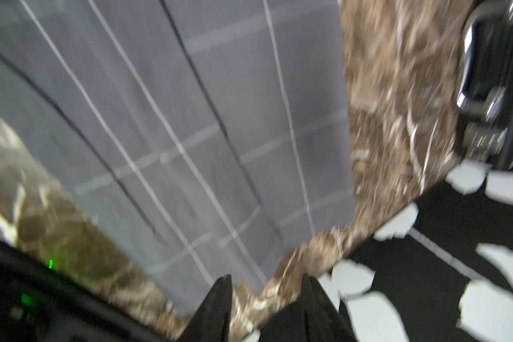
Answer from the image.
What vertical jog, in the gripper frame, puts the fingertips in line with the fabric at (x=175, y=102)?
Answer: up: 6.7 cm
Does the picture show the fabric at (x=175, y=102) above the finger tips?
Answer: yes
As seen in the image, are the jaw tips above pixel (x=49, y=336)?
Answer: yes
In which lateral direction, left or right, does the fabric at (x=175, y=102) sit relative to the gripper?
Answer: left
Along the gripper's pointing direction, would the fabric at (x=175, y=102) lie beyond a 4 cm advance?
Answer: yes
